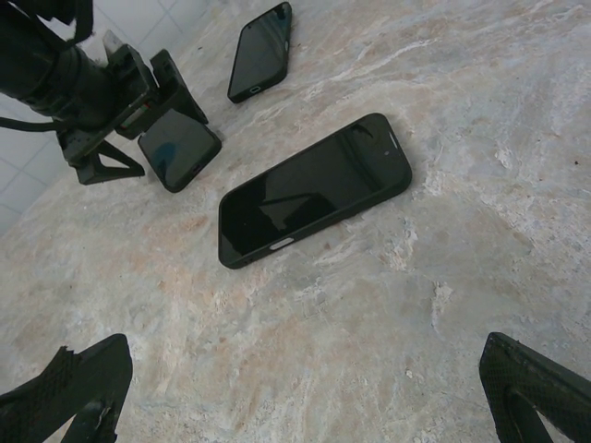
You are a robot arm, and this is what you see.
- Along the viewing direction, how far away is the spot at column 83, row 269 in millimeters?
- around 382 mm
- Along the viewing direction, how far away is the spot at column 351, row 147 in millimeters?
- around 256 mm
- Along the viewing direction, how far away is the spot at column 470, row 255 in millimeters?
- around 187 mm
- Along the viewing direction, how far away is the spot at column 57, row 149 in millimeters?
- around 620 mm
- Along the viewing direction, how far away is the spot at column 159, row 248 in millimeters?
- around 330 mm
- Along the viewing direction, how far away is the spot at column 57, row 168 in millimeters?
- around 629 mm
